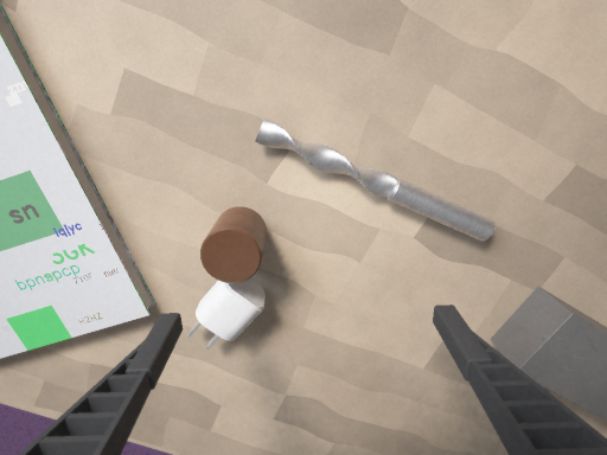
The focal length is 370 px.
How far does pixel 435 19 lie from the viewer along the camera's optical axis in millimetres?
167

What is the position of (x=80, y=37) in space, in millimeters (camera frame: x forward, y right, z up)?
(167, -100, 85)

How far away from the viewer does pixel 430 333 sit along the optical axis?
0.224m

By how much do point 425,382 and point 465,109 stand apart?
0.541 feet

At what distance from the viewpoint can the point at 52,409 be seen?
23.9cm

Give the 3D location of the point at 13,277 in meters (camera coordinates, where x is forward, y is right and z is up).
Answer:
(0.194, -0.151, -0.026)

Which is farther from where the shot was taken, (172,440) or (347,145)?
(172,440)

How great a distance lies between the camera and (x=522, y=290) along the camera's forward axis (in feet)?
0.705

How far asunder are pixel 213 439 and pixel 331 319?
0.120 m

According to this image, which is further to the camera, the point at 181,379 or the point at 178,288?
the point at 181,379

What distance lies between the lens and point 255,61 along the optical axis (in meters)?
0.172

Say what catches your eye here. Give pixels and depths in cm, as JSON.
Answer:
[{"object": "cylinder", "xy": [235, 245], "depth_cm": 16.6}, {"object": "block", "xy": [558, 350], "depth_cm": 19.4}, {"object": "plug", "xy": [229, 309], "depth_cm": 18.8}]

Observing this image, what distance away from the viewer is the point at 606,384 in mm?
202

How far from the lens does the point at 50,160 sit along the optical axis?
6.86 inches

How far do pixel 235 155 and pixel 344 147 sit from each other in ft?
0.179

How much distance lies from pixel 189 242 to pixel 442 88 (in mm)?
150

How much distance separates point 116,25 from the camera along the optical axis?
0.544 feet

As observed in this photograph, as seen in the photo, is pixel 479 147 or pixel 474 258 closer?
pixel 479 147
